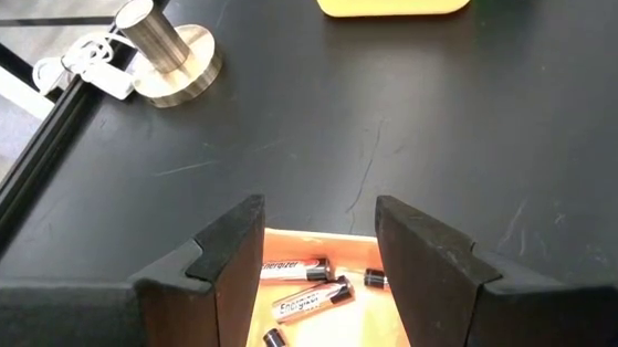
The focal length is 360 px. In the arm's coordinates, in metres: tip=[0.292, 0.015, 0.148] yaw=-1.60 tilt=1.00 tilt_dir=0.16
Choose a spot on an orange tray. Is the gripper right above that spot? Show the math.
Orange tray: pixel (357, 324)
Where the gripper would land: (374, 315)
Error right in the picture ~ -0.011 m
Error up in the picture ~ -0.004 m
Picture right, in the arm's axes = (cos(yaw), sin(yaw)) = (cos(-1.60), sin(-1.60)) = (-0.029, -1.000)
Picture up, in the arm's axes = (-sin(yaw), cos(yaw)) = (1.000, -0.029)
Move = error right * picture right + error up * picture up = -0.011 * (-0.029, -1.000) + (-0.004) * (1.000, -0.029) = (-0.004, 0.011) m
Target = tip + move = (0.292, 0.015) + (-0.004, 0.011) = (0.288, 0.026) m
Distance to move = sqrt((-0.004)**2 + 0.011**2) = 0.012 m
Lined up (within 0.02 m)? 0.012 < 0.02, so yes
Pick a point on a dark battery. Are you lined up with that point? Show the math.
Dark battery: pixel (375, 275)
Where the gripper would land: (374, 315)
Error right in the picture ~ 0.005 m
Error up in the picture ~ 0.021 m
Picture right, in the arm's axes = (cos(yaw), sin(yaw)) = (cos(-1.60), sin(-1.60)) = (-0.029, -1.000)
Picture up, in the arm's axes = (-sin(yaw), cos(yaw)) = (1.000, -0.029)
Move = error right * picture right + error up * picture up = 0.005 * (-0.029, -1.000) + 0.021 * (1.000, -0.029) = (0.021, -0.006) m
Target = tip + move = (0.292, 0.015) + (0.021, -0.006) = (0.313, 0.009) m
Distance to move = sqrt(0.021**2 + (-0.006)**2) = 0.022 m
Lined up (within 0.02 m)? 0.022 >= 0.02, so no
